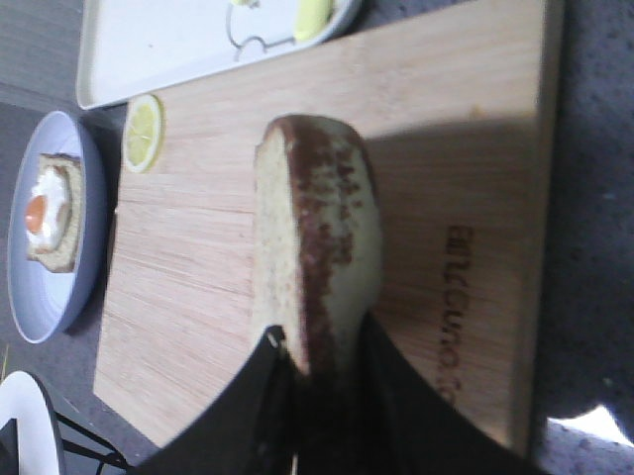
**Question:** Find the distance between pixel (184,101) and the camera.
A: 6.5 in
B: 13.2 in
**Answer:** B

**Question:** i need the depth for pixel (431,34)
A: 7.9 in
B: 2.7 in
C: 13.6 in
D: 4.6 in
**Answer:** A

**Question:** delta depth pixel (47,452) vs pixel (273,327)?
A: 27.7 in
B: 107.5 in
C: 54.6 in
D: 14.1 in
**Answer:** D

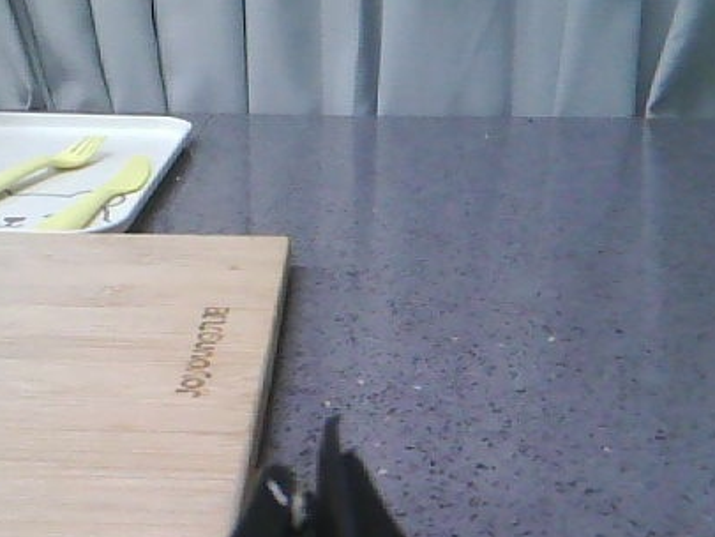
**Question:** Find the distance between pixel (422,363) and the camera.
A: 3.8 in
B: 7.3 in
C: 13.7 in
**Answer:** C

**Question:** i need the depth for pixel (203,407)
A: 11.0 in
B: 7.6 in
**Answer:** A

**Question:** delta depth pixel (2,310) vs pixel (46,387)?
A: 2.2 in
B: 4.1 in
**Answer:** A

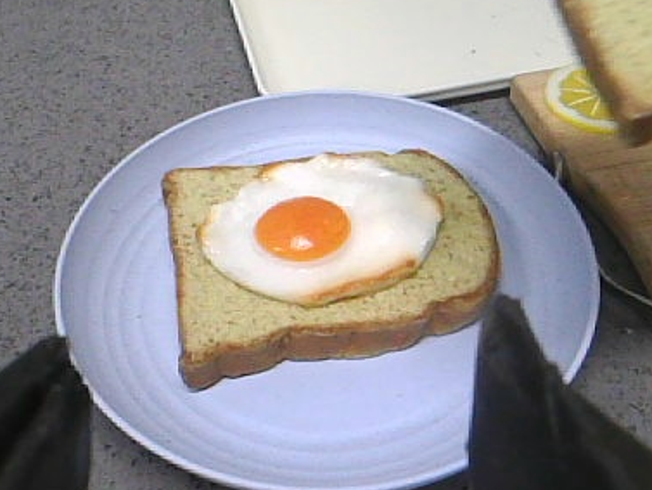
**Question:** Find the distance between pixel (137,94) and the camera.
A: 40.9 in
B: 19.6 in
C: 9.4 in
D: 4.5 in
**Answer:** B

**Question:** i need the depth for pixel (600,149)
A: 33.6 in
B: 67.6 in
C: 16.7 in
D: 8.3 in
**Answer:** C

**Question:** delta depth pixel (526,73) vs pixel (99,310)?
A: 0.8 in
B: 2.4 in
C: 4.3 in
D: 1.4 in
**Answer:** C

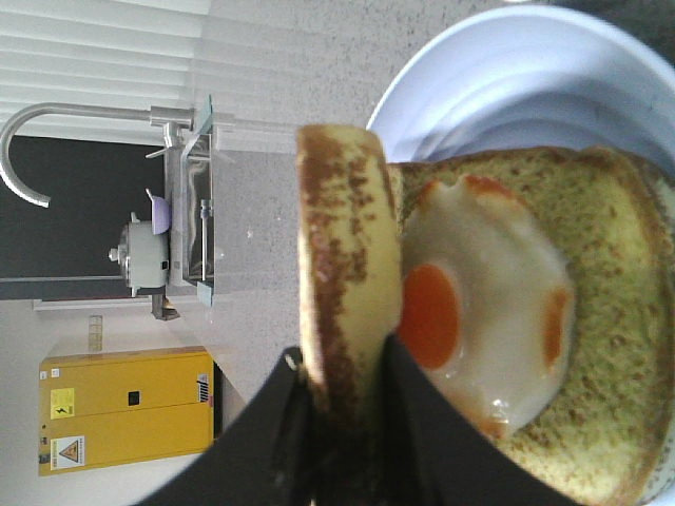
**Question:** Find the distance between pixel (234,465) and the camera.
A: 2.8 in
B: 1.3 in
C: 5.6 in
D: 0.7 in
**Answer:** A

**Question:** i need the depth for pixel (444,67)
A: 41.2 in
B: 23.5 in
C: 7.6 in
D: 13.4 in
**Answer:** C

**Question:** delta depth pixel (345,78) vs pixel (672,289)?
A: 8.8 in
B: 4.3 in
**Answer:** A

